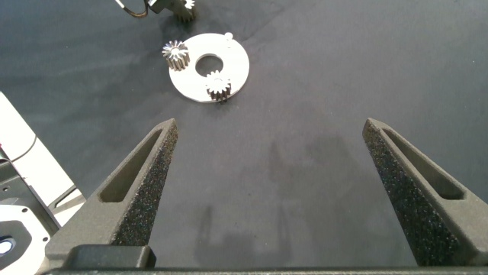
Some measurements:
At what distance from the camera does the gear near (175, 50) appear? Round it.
approx. 40cm
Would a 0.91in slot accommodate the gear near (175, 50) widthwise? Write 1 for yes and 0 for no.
0
